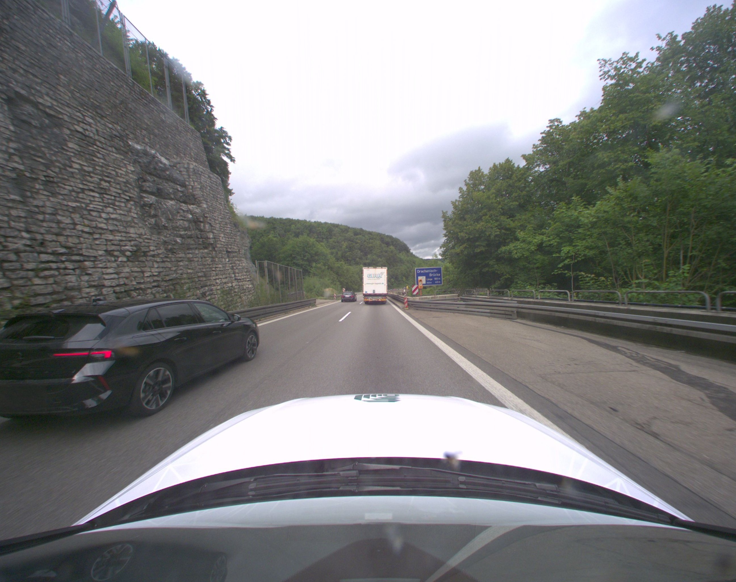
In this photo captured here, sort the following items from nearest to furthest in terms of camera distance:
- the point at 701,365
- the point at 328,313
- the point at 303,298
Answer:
the point at 701,365
the point at 328,313
the point at 303,298

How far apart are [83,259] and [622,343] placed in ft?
46.2

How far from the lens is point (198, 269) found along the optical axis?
1249cm

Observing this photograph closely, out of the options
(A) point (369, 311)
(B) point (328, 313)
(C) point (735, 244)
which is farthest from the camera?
(A) point (369, 311)

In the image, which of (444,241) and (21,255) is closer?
(21,255)

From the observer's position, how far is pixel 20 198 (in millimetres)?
6403

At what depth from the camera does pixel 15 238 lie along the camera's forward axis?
6147 mm

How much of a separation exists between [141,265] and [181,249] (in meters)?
2.62

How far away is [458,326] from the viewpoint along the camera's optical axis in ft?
36.1

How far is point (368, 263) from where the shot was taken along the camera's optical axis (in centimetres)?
2774

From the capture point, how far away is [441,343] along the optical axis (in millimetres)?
7652

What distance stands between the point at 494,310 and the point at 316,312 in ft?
36.7

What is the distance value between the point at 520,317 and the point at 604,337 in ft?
17.1

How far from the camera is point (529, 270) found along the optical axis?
20.9 m

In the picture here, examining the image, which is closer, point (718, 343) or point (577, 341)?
point (718, 343)

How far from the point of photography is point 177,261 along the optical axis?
11.3m

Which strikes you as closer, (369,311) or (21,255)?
(21,255)

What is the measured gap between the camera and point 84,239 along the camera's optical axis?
25.2 ft

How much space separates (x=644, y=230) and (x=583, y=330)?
839cm

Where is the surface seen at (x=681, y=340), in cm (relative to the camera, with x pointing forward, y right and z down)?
(574, 643, 106)

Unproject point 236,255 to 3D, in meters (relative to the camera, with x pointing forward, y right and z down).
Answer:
(16.91, -8.36, -2.07)

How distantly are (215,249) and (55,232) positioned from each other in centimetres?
758

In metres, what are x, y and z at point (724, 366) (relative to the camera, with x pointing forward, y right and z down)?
(4.65, 5.93, 1.28)
